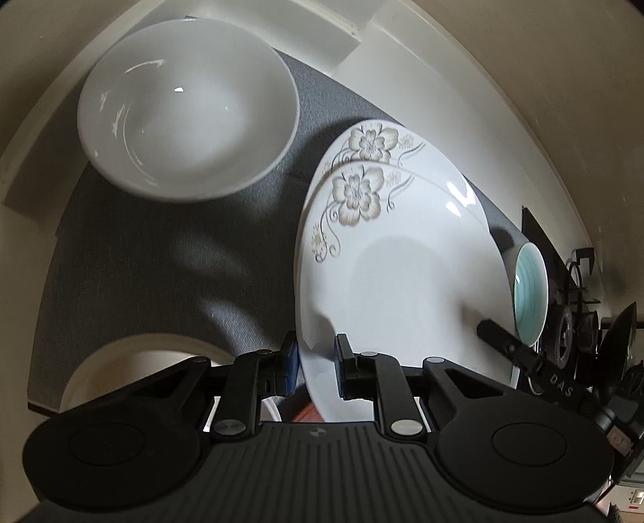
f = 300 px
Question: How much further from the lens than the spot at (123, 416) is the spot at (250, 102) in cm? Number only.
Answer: 12

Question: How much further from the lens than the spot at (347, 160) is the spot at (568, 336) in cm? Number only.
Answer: 21

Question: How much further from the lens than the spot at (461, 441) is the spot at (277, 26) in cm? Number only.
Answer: 12

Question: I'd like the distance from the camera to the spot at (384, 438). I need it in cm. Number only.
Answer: 6

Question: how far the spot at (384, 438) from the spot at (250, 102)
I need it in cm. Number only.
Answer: 20

